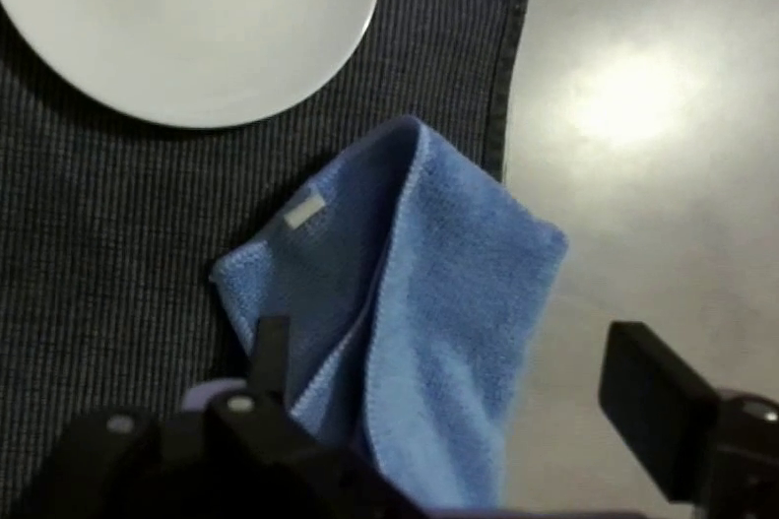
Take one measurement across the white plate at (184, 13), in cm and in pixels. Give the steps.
Real size ≈ 13.2 cm
Edges: (12, 22), (369, 22)
Apparent size = 369 - 12 = 357 px
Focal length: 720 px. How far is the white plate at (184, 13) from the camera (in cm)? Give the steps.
Distance from the camera = focal length · real size / apparent size = 720 · 13.2 / 357 = 26.6 cm
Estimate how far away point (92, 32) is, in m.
0.26
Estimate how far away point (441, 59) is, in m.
0.30
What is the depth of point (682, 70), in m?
0.33
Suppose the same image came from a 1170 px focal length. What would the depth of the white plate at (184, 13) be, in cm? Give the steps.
Distance from the camera = focal length · real size / apparent size = 1170 · 13.2 / 357 = 43.3 cm
